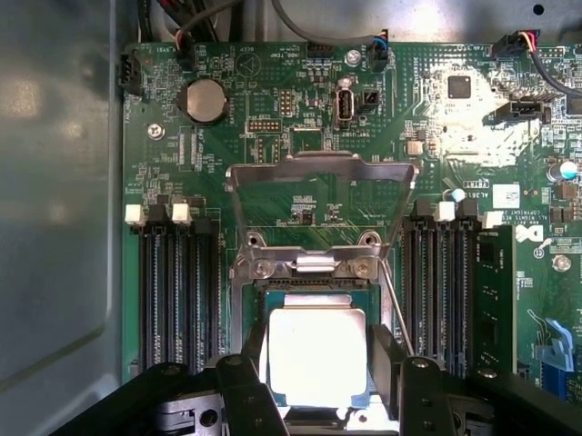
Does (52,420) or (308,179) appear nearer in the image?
(52,420)

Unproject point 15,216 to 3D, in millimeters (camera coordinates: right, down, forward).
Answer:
(-85, -2, 110)

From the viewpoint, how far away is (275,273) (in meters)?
0.166

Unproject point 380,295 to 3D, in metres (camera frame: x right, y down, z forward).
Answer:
(0.043, 0.035, 0.170)

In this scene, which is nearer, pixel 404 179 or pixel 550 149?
pixel 404 179

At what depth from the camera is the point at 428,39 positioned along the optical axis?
187 millimetres

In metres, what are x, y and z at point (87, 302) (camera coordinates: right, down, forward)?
(-0.085, 0.033, 0.148)

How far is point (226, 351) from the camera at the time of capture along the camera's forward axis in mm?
170

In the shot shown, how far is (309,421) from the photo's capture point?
16.6 cm

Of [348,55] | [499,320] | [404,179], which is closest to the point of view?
[404,179]

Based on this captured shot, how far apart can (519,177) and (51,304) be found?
0.686 ft

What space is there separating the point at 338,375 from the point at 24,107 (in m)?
0.143

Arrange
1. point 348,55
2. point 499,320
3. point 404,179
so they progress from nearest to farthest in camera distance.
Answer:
point 404,179
point 499,320
point 348,55

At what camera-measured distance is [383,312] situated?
170 mm

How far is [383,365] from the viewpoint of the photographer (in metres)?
0.119

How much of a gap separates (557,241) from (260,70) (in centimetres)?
16.8

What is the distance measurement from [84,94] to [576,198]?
0.756 ft

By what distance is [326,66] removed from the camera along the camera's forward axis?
173 mm

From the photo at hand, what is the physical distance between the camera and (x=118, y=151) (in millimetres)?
171

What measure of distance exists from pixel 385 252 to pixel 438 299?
3.4 cm

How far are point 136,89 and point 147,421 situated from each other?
0.146m

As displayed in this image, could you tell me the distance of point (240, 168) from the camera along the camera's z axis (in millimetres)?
115
